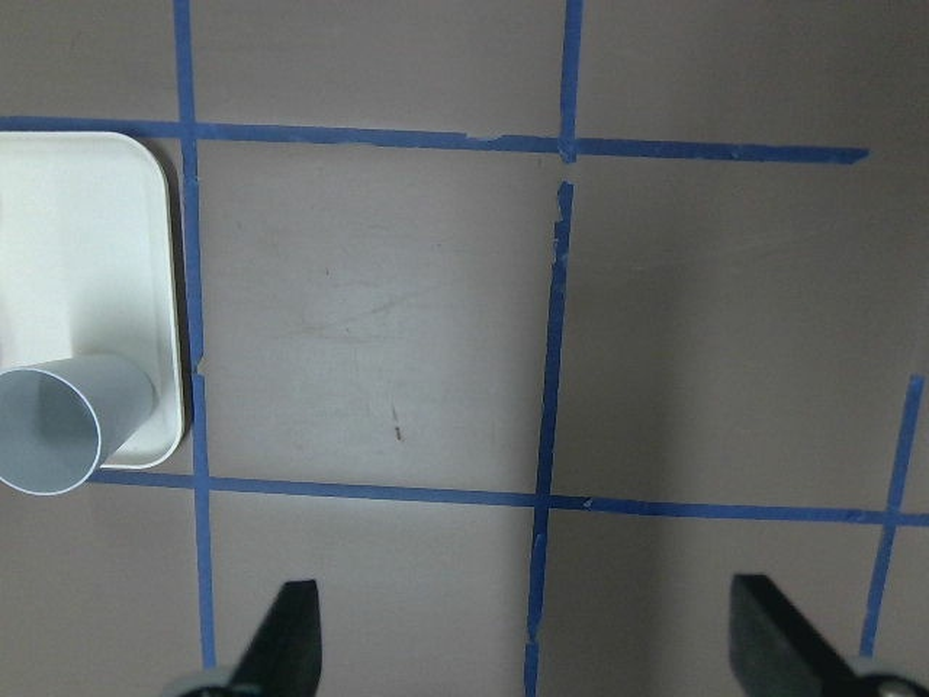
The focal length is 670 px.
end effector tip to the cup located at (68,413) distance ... 39.6 cm.
